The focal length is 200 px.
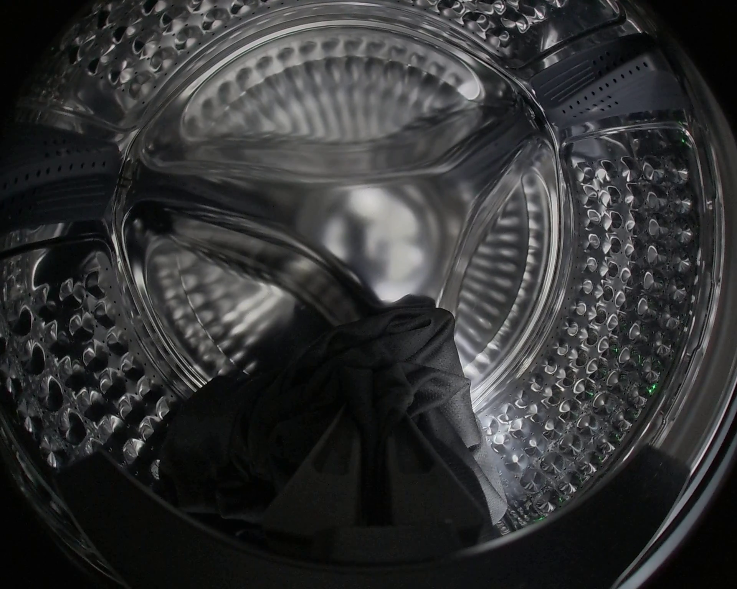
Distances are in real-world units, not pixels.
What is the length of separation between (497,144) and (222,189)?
232 mm

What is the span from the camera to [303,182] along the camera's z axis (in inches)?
4.65

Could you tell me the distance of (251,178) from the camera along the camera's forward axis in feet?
0.379

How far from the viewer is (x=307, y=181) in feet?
0.388

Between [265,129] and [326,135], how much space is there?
4.7 cm

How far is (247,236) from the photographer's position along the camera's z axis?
0.123m

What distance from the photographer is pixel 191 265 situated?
127mm

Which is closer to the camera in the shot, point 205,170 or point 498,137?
point 205,170

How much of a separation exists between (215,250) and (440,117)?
0.667 ft

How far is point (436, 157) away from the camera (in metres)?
0.125

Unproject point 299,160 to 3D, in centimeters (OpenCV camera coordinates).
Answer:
(-4.7, -9.1, 11.7)

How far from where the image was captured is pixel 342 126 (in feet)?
0.382

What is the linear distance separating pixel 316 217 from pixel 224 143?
9.9 centimetres

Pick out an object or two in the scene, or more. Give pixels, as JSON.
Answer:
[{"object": "perforated steel drum", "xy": [630, 252]}, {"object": "dark crumpled garment", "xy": [400, 353]}]

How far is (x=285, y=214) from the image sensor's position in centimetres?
12.4

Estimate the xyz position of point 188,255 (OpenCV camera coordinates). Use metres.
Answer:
(-0.146, -0.030, 0.126)
